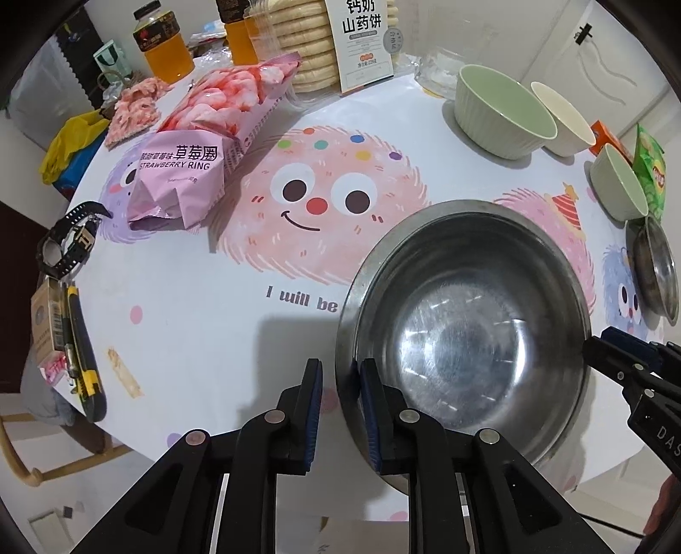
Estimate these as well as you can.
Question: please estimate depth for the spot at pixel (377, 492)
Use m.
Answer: It's about 0.162 m away.

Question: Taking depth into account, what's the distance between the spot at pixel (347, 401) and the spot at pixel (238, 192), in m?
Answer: The distance is about 0.188 m.

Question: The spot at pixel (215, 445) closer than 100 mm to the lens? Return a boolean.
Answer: True

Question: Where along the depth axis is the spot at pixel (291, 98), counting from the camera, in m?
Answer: Approximately 0.222 m.

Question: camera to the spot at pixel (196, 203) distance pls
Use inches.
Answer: That's 5.7 in.

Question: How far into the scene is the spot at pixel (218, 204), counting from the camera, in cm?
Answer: Somewhere near 19.8 cm.

